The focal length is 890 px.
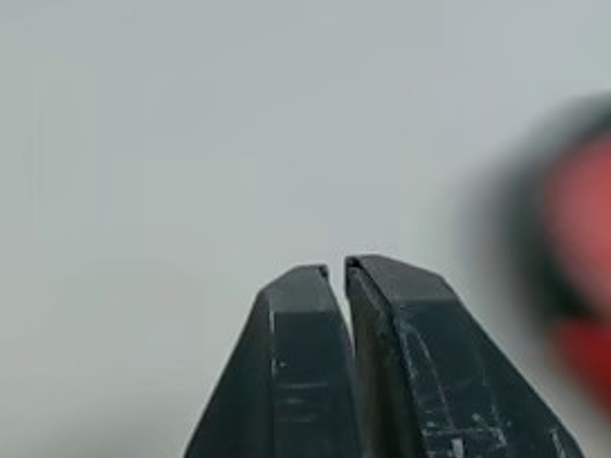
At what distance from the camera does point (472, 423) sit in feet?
0.229

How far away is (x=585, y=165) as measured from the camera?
0.881 feet

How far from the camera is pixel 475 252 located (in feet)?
0.838

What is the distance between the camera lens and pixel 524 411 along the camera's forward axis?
0.072 metres

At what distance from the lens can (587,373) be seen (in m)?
0.209

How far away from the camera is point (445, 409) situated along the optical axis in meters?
0.071
